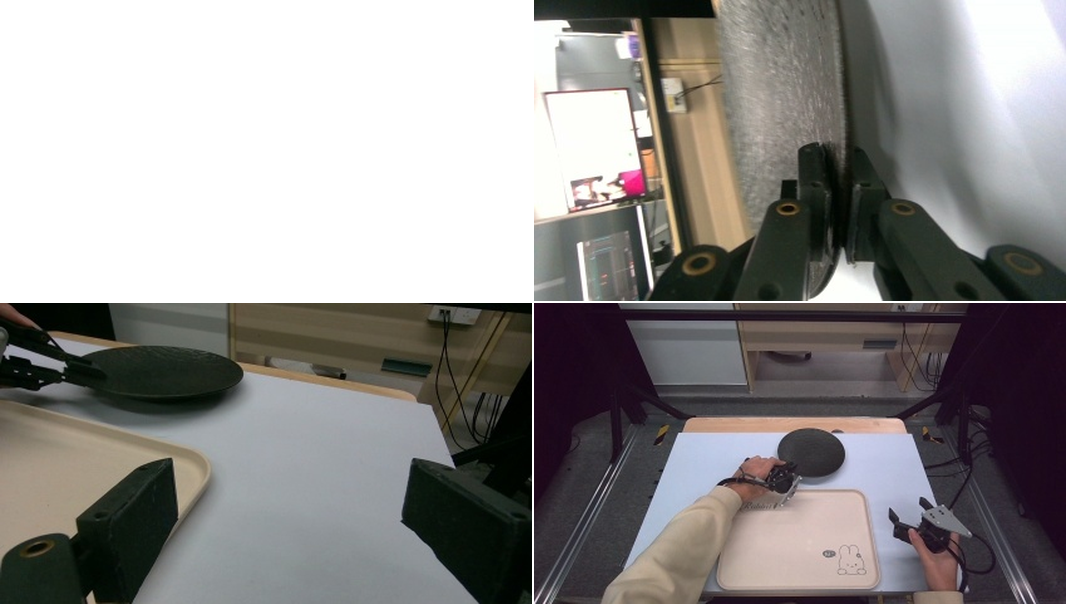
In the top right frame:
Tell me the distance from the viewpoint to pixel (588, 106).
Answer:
1.320 m
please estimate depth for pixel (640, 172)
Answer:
1.380 m
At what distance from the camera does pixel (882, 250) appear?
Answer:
0.071 m
